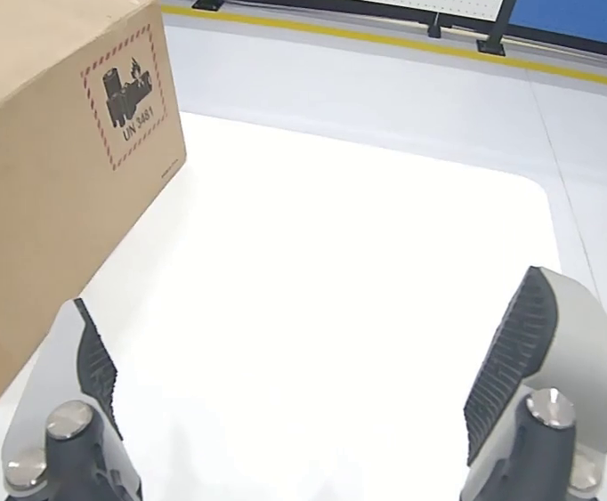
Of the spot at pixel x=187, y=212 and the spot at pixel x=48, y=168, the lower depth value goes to the spot at pixel x=48, y=168.
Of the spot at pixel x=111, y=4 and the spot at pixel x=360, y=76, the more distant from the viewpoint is the spot at pixel x=360, y=76.
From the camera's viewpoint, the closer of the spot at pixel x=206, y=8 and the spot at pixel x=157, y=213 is the spot at pixel x=157, y=213.
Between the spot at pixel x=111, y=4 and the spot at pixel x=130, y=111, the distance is 3.2 in.
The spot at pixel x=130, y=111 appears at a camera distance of 14.4 in.
